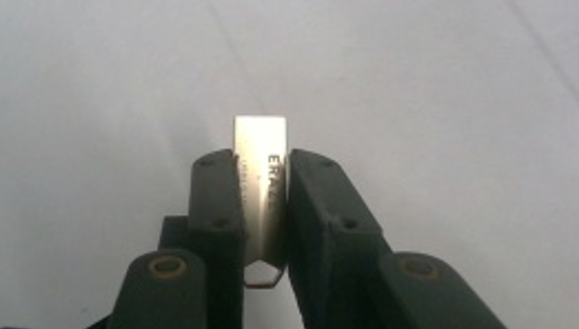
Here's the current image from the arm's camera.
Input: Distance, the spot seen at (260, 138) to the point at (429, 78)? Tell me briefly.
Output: Around 8.3 centimeters, point to point.
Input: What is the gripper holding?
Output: a small, shiny block with dark lettering
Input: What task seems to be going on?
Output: gripping a small object
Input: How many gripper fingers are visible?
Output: two
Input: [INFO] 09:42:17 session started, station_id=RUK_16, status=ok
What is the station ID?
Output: The station ID is RUK_16.
